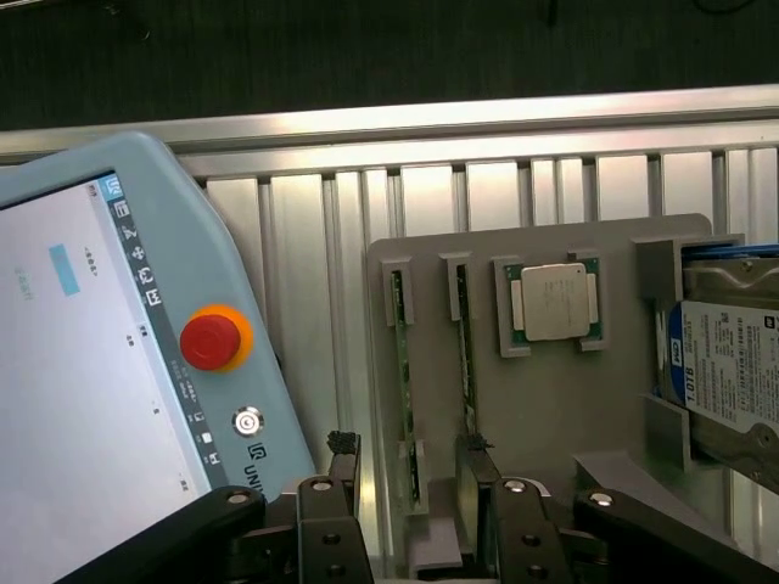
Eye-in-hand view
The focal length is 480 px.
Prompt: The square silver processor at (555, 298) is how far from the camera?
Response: Around 275 mm.

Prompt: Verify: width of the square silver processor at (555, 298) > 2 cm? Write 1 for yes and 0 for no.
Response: 1

